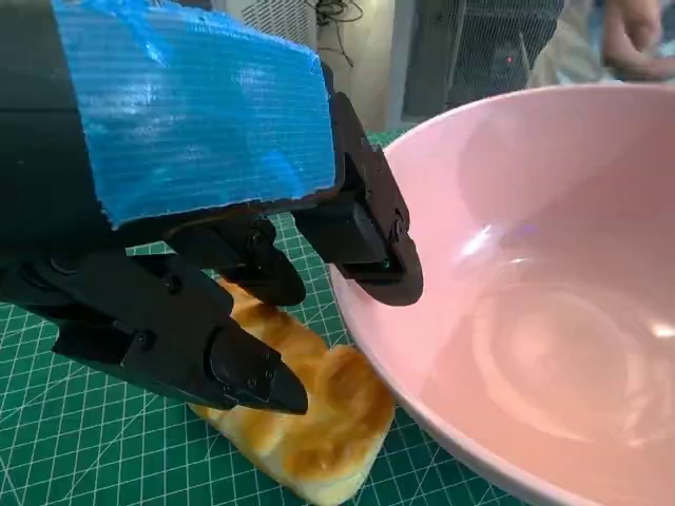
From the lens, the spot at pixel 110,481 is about 17.5 centimeters away.
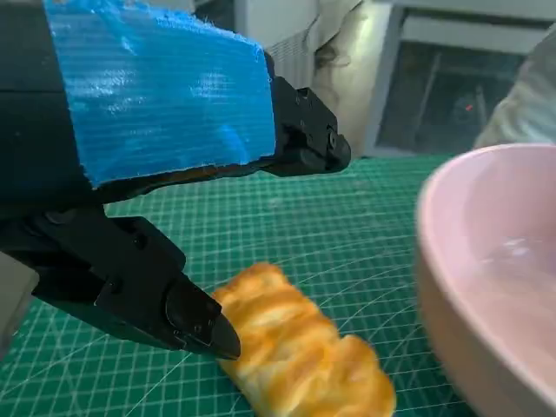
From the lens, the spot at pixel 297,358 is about 15.9 centimeters away.
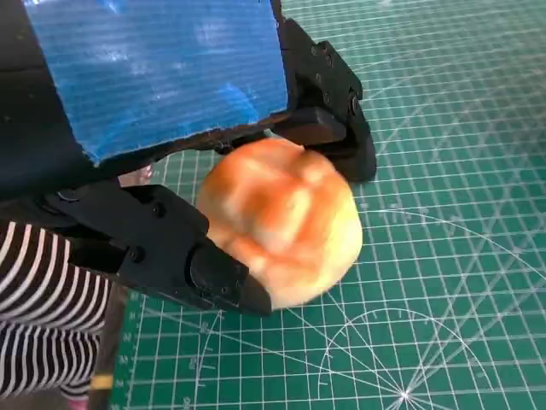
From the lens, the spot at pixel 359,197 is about 18.0 centimeters away.
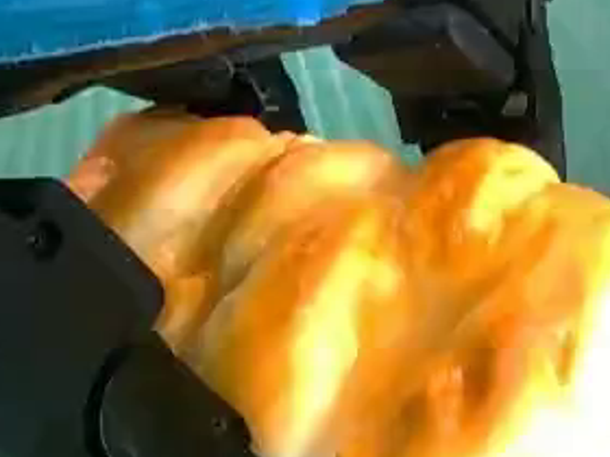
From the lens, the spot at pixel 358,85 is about 29.5 centimeters away.
